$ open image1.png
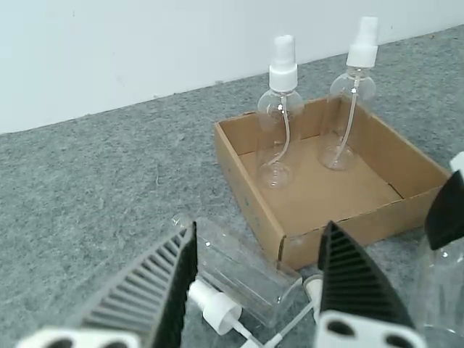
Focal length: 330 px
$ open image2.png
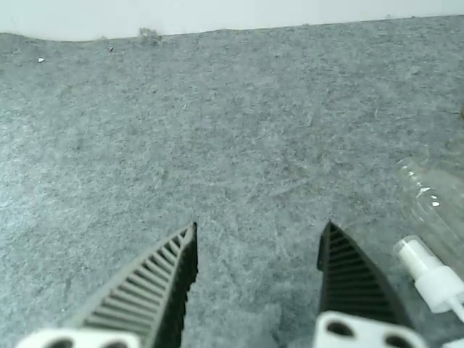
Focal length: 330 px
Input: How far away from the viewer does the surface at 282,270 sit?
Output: 0.193m.
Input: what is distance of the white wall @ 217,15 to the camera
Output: 0.376m.
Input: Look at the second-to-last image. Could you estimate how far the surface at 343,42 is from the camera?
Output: 0.511m.
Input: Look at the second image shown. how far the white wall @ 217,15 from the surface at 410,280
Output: 0.331m.
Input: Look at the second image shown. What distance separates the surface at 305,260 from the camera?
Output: 0.194m.
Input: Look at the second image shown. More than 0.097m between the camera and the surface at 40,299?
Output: Yes.
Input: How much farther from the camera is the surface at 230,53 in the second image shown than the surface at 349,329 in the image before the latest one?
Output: 0.248m.
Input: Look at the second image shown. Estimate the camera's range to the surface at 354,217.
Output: 0.205m.
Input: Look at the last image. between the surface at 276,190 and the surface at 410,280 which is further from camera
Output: The surface at 276,190.
